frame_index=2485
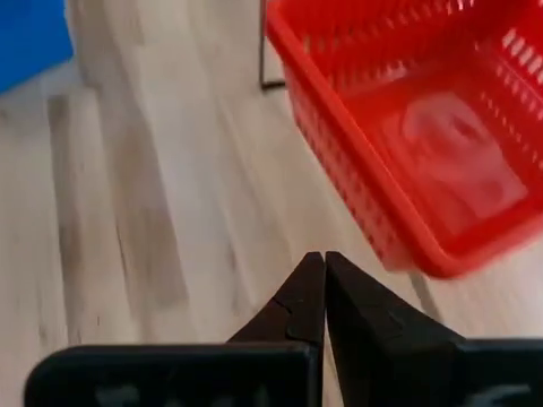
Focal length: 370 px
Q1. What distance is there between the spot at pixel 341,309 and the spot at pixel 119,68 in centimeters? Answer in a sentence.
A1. The segment joining the spot at pixel 341,309 and the spot at pixel 119,68 has a length of 37.9 cm.

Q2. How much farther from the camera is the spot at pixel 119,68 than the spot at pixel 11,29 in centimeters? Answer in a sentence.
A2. The front-to-back separation from the spot at pixel 11,29 back to the spot at pixel 119,68 is 5.6 cm.

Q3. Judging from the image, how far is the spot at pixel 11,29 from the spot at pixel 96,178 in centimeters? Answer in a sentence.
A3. The distance from the spot at pixel 11,29 to the spot at pixel 96,178 is 14.4 cm.

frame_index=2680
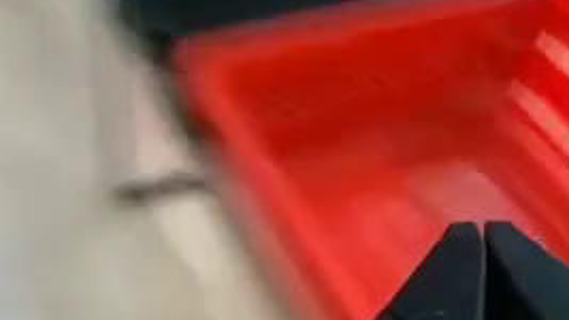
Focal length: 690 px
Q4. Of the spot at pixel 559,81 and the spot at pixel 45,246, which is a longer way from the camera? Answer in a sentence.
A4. Of the spot at pixel 559,81 and the spot at pixel 45,246, the one farther from the camera is the spot at pixel 45,246.

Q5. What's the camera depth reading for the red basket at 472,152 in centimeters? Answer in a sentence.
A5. The red basket at 472,152 is at a depth of 26.5 cm.

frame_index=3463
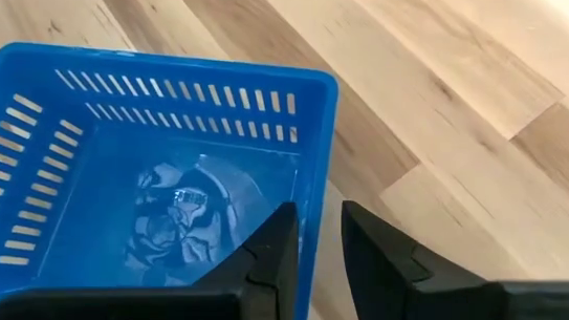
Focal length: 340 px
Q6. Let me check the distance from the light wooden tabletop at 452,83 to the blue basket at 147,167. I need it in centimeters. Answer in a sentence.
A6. The vector from the light wooden tabletop at 452,83 to the blue basket at 147,167 has a length of 17.3 cm.

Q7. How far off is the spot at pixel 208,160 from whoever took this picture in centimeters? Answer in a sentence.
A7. The range from the camera to the spot at pixel 208,160 is 18.0 cm.

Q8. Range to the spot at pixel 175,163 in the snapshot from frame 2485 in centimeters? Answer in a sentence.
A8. The spot at pixel 175,163 in the snapshot from frame 2485 is at a depth of 33.7 cm.

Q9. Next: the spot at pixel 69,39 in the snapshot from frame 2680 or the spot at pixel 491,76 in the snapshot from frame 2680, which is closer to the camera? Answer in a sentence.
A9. Out of the spot at pixel 69,39 in the snapshot from frame 2680 and the spot at pixel 491,76 in the snapshot from frame 2680, closest to the camera is the spot at pixel 491,76 in the snapshot from frame 2680.

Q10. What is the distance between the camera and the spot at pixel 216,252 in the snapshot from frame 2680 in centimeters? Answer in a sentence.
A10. The camera is separated from the spot at pixel 216,252 in the snapshot from frame 2680 by 40.1 cm.

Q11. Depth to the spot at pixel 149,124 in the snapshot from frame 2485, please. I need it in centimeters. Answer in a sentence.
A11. As far as I can tell, the spot at pixel 149,124 in the snapshot from frame 2485 is 35.3 cm from the camera.

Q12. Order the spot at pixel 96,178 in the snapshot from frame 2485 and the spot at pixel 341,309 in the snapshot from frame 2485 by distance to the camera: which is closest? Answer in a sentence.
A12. Weighing the spot at pixel 96,178 in the snapshot from frame 2485 against the spot at pixel 341,309 in the snapshot from frame 2485 for camera distance, the nearer is the spot at pixel 341,309 in the snapshot from frame 2485.

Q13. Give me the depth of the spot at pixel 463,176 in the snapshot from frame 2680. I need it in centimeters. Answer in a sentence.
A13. Measured from the camera, the spot at pixel 463,176 in the snapshot from frame 2680 is 25.7 cm away.

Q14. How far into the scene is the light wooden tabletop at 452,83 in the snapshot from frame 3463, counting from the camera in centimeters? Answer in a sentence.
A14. The camera is separated from the light wooden tabletop at 452,83 in the snapshot from frame 3463 by 18.8 cm.

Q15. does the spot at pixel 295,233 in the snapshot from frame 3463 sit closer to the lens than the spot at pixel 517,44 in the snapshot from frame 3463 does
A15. yes

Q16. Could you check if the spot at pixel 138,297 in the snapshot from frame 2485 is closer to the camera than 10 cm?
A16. no

